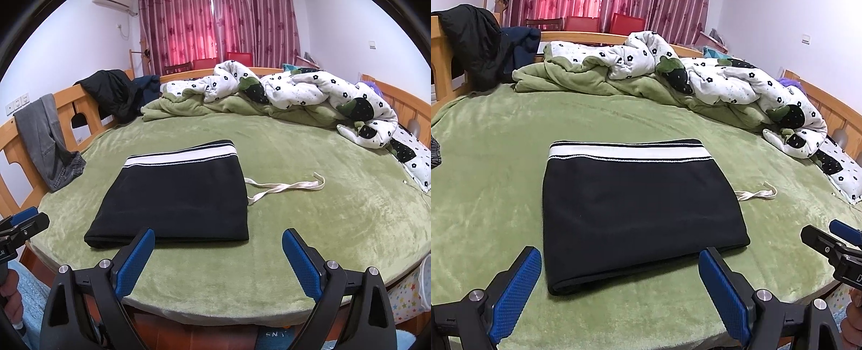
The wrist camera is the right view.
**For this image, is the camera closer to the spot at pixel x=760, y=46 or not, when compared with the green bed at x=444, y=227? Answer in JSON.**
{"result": false}

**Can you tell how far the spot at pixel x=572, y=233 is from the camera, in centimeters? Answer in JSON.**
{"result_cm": 25.9}

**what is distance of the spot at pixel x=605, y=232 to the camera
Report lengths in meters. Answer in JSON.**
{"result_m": 0.272}

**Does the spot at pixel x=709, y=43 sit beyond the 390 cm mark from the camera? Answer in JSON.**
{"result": false}

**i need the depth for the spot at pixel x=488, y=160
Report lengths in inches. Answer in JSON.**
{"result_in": 15.6}

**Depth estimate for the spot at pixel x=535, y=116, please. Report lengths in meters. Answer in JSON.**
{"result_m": 0.606}

